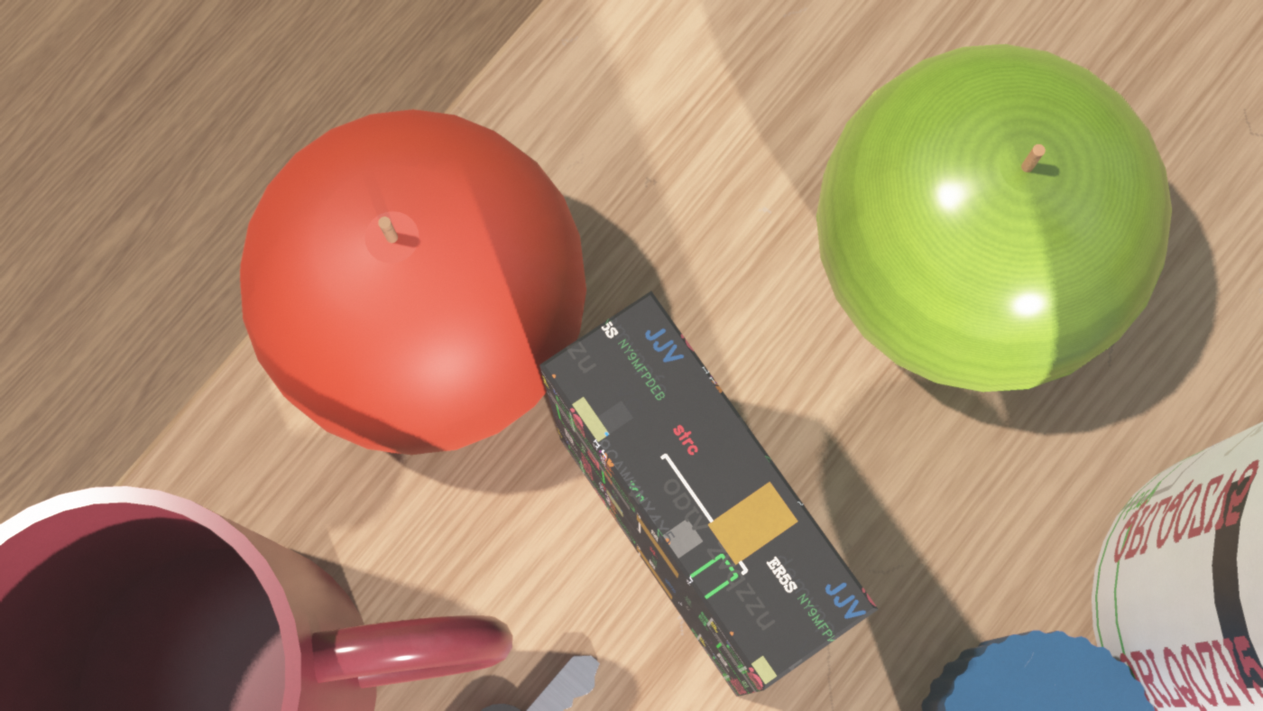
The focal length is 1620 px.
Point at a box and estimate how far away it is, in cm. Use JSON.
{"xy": [700, 498], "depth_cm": 30.9}
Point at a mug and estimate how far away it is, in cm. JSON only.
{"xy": [196, 616], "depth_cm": 38.8}
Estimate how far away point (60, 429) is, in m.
1.02
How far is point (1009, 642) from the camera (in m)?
0.36
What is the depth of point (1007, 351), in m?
0.35
